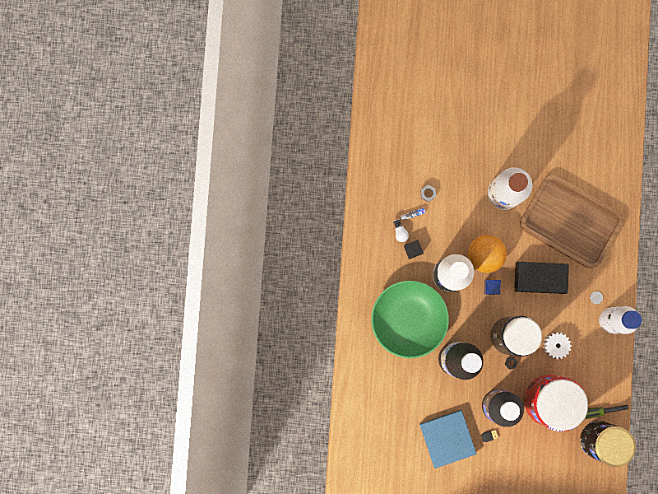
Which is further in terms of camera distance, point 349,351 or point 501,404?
point 349,351

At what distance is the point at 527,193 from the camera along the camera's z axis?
1881 millimetres

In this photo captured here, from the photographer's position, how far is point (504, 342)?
72.41 inches

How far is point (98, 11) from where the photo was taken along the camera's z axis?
290.9cm

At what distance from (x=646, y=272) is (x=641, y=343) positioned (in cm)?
18.2

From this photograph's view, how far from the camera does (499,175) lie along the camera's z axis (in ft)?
6.204

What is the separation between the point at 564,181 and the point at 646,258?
38.38 inches

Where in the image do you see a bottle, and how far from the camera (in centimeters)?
[510,188], 186.4 centimeters

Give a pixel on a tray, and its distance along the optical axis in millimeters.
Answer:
(572,221), 1988 millimeters

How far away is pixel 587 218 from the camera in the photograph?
1.989 metres

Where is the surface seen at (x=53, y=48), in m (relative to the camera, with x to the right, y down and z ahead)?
(-0.708, -0.511, 2.902)

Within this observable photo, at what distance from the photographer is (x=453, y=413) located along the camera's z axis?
1946 millimetres

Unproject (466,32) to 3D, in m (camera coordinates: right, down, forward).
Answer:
(0.246, -0.383, 2.016)

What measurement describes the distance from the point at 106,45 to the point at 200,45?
24.1 cm

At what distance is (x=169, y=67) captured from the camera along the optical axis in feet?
9.510

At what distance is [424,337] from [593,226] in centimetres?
35.6

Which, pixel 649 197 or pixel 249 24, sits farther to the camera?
pixel 649 197

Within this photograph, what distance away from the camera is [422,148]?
2.001m

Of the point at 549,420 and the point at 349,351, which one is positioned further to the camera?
the point at 349,351
